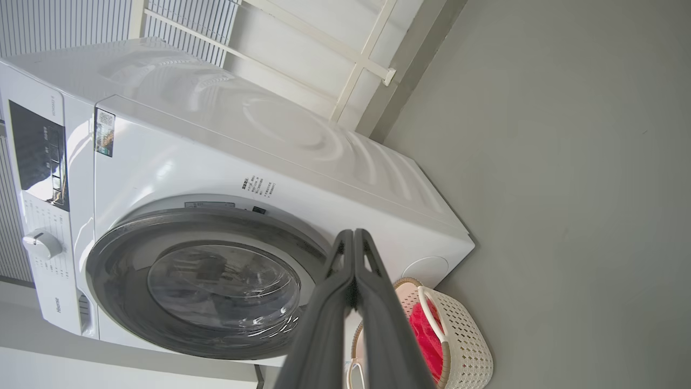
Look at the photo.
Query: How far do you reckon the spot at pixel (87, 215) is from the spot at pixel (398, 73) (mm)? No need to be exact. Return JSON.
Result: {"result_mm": 1185}
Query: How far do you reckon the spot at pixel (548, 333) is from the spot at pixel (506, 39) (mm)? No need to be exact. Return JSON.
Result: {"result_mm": 740}
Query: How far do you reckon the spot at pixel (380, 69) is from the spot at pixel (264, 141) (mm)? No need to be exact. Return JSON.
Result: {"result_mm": 966}
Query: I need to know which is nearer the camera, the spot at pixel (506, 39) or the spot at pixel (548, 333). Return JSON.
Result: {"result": "spot at pixel (548, 333)"}
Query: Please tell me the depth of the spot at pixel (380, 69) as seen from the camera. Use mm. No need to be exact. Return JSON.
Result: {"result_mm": 1227}
